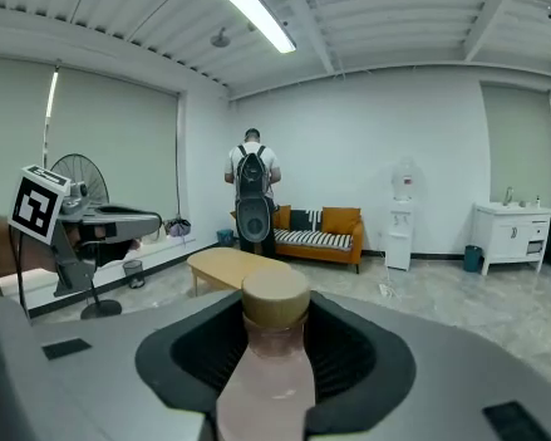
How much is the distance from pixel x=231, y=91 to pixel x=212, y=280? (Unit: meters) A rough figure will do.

about 3.3 metres

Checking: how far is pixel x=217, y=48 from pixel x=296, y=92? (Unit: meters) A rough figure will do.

about 1.4 metres

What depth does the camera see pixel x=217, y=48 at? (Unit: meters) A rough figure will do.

about 1.8 metres

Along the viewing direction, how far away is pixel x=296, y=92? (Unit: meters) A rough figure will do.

about 2.7 metres

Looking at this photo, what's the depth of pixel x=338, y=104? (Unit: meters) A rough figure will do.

about 2.4 metres

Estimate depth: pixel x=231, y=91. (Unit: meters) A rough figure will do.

about 3.0 metres

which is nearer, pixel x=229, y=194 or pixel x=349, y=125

pixel x=349, y=125

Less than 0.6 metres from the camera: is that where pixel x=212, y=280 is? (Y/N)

N

